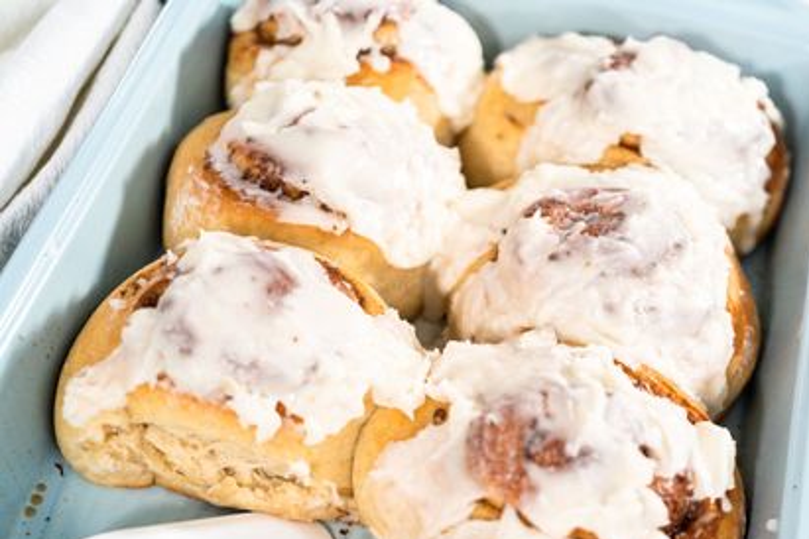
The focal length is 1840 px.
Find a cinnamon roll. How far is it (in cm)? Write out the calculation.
Position in the image: (561, 471)
Opposite edges: (373, 416), (743, 518)
Span in pixels = √((743 - 373)² + (518 - 416)²) = 384 px
Physical span ≈ 8.9 cm
Depth = focal length × physical span / span in pixels = 1840 × 8.9 / 384 = 42.6 cm
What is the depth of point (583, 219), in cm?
47.3
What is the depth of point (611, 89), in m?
0.507
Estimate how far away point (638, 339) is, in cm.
45.8
